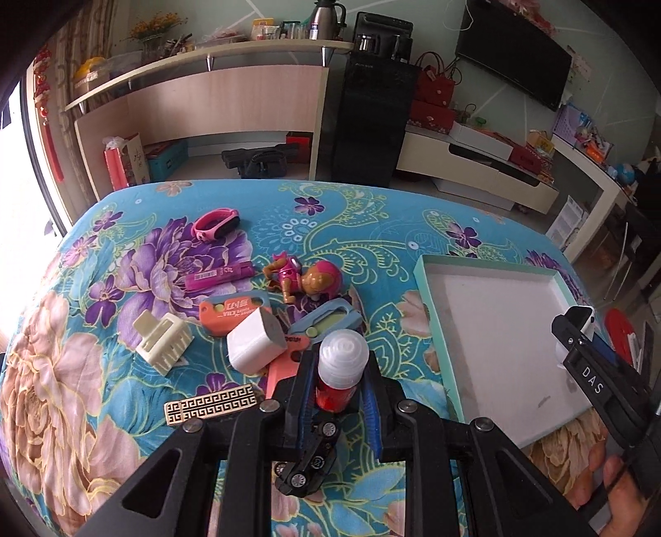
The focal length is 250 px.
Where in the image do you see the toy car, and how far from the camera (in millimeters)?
(307, 462), 136 millimeters

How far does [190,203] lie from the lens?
0.342 meters

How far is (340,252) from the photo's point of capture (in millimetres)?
310

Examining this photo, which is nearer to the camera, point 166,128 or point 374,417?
point 374,417

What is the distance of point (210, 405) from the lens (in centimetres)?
16.8

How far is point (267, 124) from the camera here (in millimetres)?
1143

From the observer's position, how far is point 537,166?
121.1 centimetres

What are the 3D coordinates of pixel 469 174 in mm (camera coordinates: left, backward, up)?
(-784, -1227, 688)

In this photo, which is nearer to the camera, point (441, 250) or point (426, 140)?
point (441, 250)

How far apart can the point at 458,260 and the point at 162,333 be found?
13.21 inches

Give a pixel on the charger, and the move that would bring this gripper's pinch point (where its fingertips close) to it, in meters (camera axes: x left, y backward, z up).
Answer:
(254, 345), offset (0.062, -0.054, -0.006)

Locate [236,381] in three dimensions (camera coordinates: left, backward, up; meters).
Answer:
(0.086, -0.199, -0.078)

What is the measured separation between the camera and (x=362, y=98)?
914 millimetres

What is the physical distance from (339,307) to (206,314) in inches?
5.05

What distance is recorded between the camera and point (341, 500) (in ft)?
0.479

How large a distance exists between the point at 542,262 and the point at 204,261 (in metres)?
0.563

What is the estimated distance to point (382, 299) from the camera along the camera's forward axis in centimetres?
27.6

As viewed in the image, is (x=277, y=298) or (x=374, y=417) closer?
(x=374, y=417)

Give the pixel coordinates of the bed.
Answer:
[74,413]

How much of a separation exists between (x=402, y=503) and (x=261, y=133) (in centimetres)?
170.9

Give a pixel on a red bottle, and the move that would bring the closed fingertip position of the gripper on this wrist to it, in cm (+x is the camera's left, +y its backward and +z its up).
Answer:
(341,371), offset (-0.2, 4.0, 0.5)
